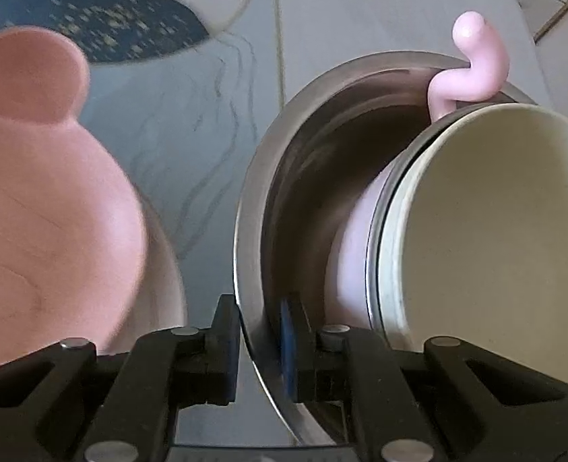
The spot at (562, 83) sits 117 centimetres from the camera.
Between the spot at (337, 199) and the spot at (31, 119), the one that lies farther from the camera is the spot at (31, 119).
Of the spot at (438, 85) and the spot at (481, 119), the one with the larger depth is the spot at (438, 85).
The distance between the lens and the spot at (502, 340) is 17 centimetres.
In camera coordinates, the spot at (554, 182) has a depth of 16 centimetres.
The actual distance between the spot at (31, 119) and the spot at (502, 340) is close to 24 centimetres.
